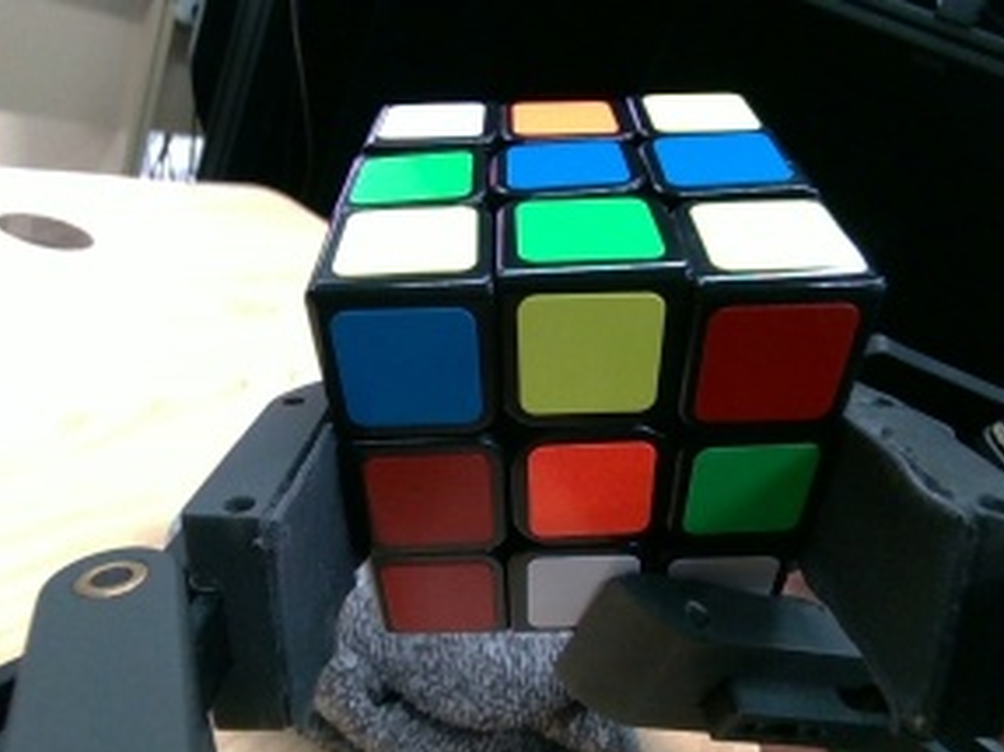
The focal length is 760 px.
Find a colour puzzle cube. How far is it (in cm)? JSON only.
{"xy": [596, 295], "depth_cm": 7.6}
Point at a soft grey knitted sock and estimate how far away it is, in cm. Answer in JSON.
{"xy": [446, 708], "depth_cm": 20.3}
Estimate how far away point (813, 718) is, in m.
0.11
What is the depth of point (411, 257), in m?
0.08
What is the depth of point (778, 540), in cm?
9.1
